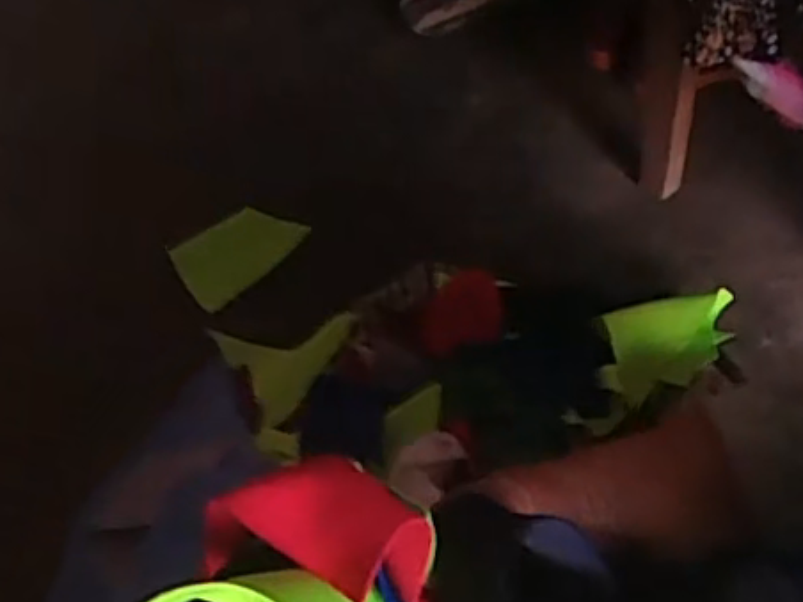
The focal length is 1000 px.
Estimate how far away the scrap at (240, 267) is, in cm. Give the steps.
Edge pixels: (199, 306), (306, 226)
Actual span ≈ 15.0 cm
Span in the image = √((306 - 199)² + (306 - 226)²) = 134 px
Depth = focal length × actual span / span in the image = 1000 × 15.0 / 134 = 111.9 cm
